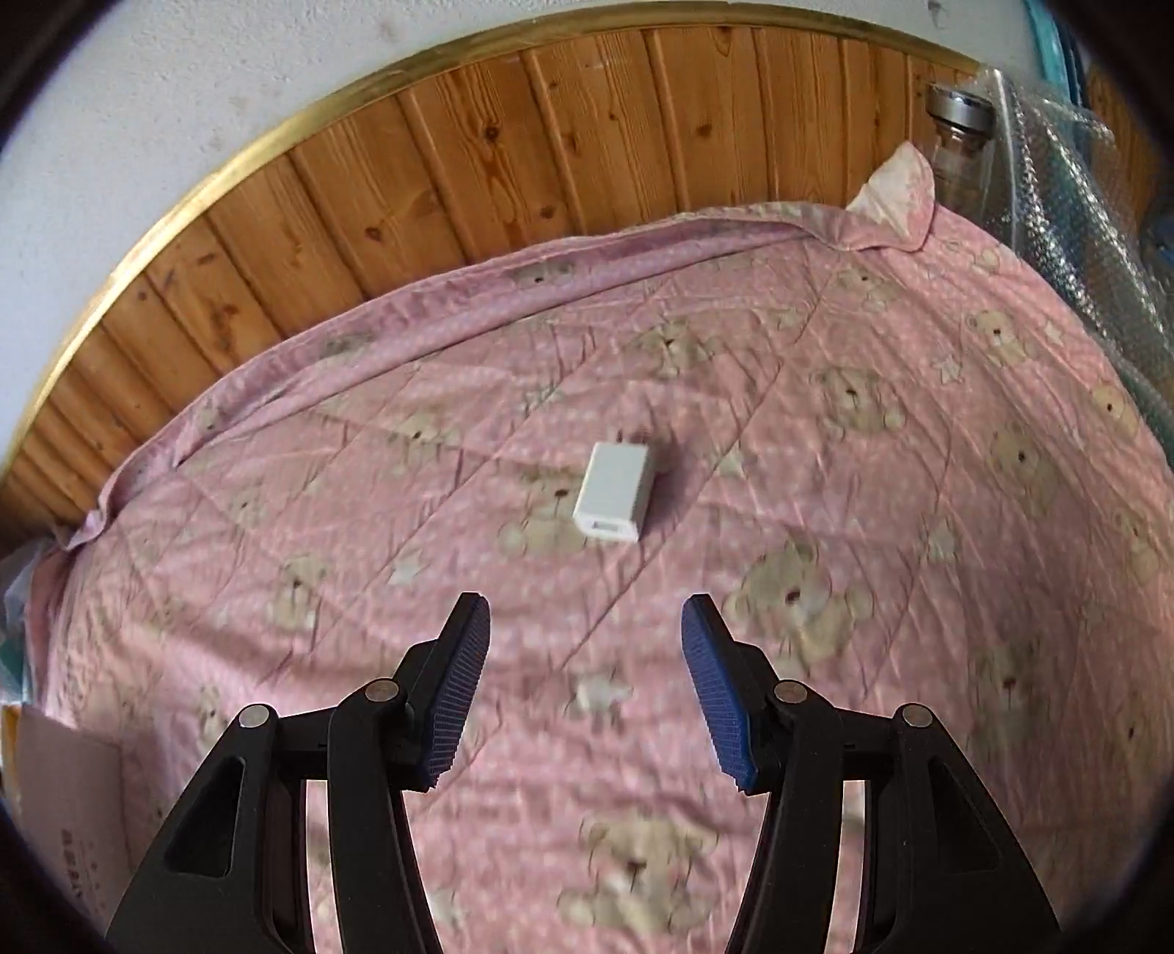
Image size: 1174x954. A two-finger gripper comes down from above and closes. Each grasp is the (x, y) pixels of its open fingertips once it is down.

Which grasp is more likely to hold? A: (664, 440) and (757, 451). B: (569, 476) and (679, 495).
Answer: B

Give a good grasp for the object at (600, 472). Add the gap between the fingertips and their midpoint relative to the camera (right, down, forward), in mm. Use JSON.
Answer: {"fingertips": [[569, 487], [673, 502]], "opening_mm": 53, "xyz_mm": [18, 4, 219]}

